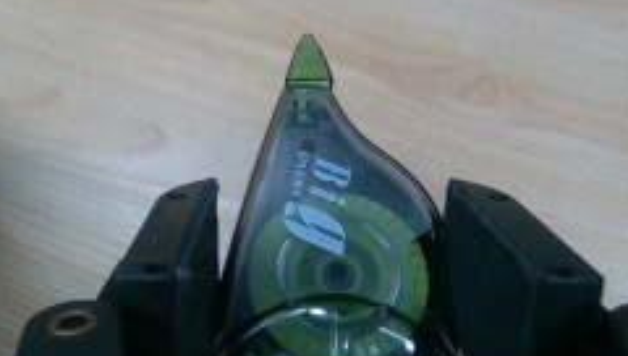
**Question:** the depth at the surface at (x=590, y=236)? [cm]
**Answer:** 16.8 cm

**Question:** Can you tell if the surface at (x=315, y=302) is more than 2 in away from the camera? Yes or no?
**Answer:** yes

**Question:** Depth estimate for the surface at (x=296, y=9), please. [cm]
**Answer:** 21.3 cm

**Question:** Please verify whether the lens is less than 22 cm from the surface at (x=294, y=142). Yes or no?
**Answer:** yes

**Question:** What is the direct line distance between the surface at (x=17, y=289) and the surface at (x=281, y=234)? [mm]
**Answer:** 105 mm

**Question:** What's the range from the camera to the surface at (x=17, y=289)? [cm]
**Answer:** 15.1 cm

